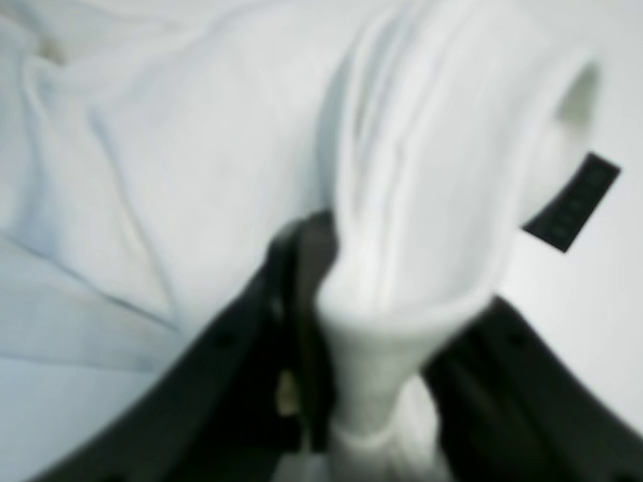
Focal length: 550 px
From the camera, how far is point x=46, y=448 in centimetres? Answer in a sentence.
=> The depth of point x=46, y=448 is 22.2 centimeters.
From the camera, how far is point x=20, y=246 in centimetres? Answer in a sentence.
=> The depth of point x=20, y=246 is 22.9 centimeters.
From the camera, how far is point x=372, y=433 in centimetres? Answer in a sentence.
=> The depth of point x=372, y=433 is 9.0 centimeters.
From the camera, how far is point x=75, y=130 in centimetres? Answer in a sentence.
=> The depth of point x=75, y=130 is 22.8 centimeters.
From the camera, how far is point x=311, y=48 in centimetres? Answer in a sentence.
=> The depth of point x=311, y=48 is 23.0 centimeters.
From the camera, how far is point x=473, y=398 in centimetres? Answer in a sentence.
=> The depth of point x=473, y=398 is 7.5 centimeters.
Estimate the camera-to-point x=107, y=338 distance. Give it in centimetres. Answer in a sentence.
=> From where the picture was taken, point x=107, y=338 is about 22.3 centimeters away.
